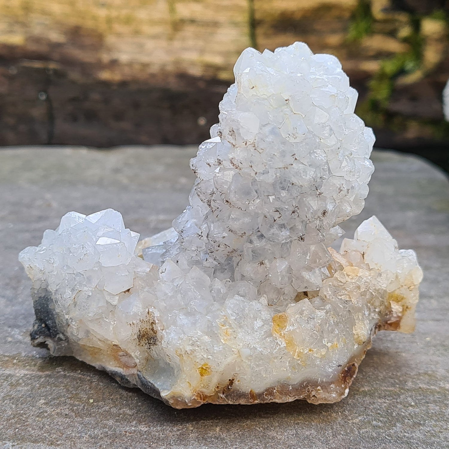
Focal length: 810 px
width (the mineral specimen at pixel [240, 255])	80 millimetres
